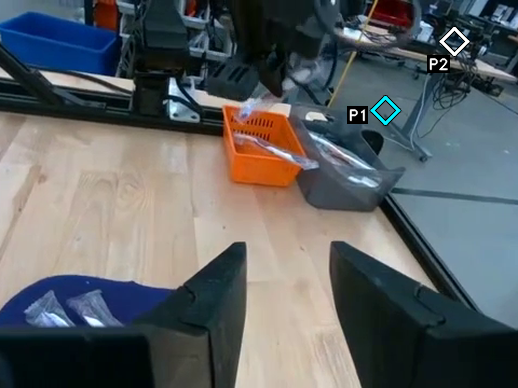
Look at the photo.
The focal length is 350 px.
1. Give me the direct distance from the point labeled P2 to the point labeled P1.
1.07 metres
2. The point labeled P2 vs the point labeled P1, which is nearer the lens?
The point labeled P2
